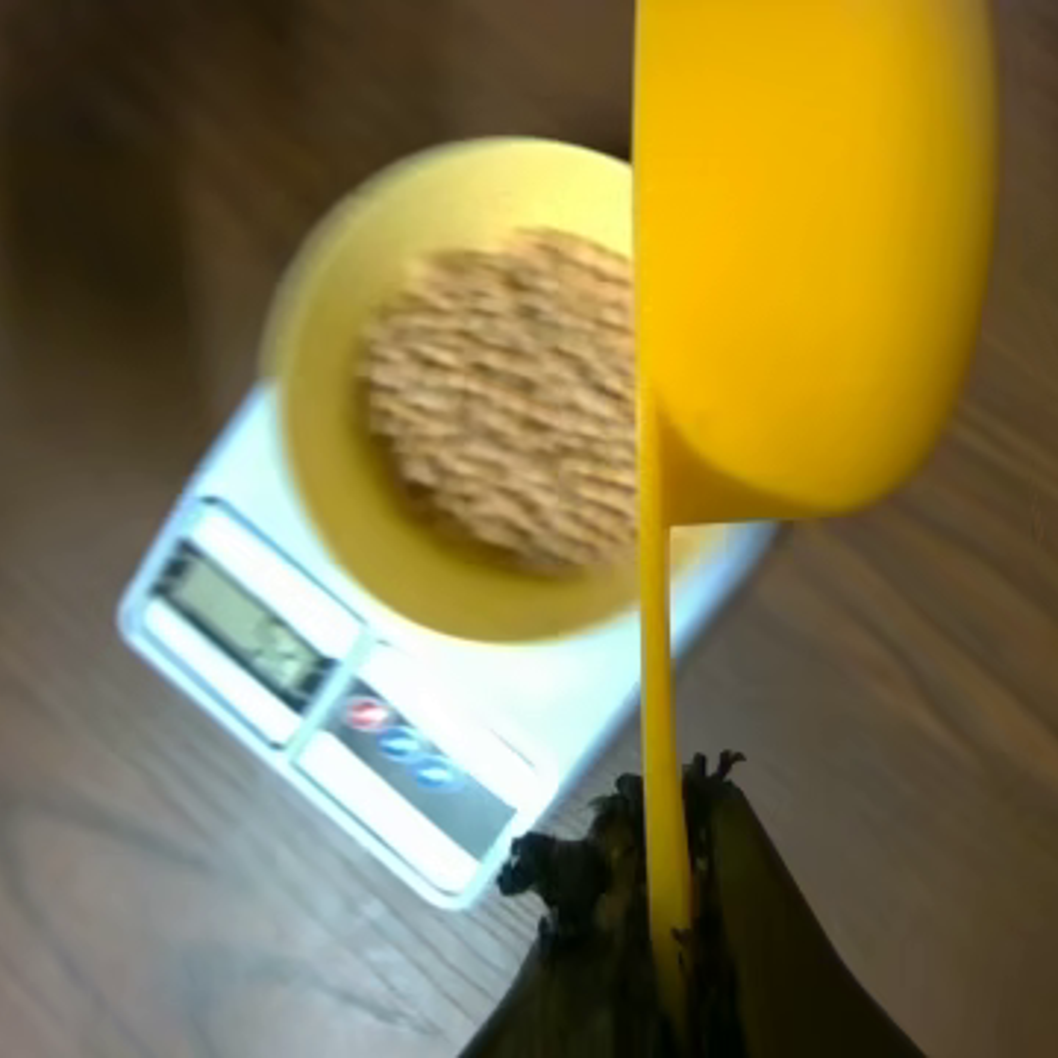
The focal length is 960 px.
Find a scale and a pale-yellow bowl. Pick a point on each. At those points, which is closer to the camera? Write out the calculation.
Scale: at (427, 733), depth ~ 29.5 cm
Pale-yellow bowl: at (480, 189), depth ~ 23.4 cm
Compare the depths: 23.4 < 29.5
Answer: pale-yellow bowl
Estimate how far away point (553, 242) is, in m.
0.253
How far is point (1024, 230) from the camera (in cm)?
28.4
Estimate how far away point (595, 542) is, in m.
0.260
